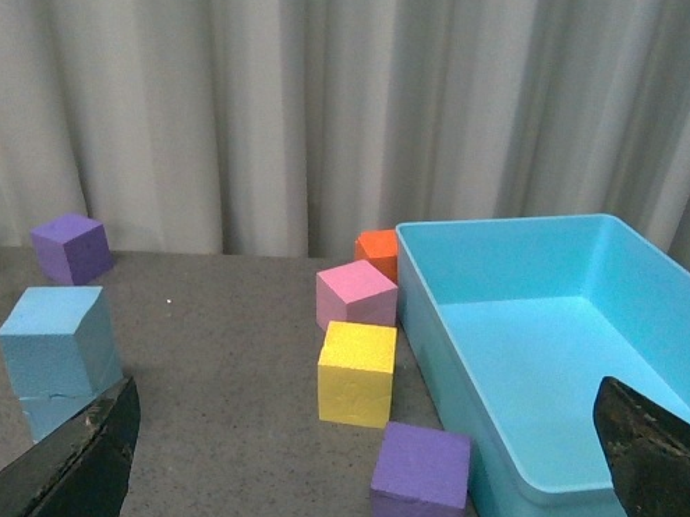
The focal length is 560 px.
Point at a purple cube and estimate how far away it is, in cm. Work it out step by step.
Position in the image: (418, 482)
Opposite edges: (370, 489), (466, 499)
Size in the image = √((466 − 370)² + (499 − 489)²) = 97 px
Physical size ≈ 5.8 cm
Distance from the camera = focal length × physical size / size in the image = 560 × 5.8 / 97 = 33.5 cm
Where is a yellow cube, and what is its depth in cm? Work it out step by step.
Position in the image: (357, 357)
Opposite edges: (351, 422), (359, 324)
Size in the image = √((359 − 351)² + (422 − 324)²) = 98 px
Physical size ≈ 8.2 cm
Distance from the camera = focal length × physical size / size in the image = 560 × 8.2 / 98 = 46.9 cm
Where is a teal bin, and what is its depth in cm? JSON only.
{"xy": [522, 310], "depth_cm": 61.2}
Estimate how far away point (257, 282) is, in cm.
66.5
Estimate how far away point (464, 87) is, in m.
0.641
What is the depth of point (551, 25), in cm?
59.7
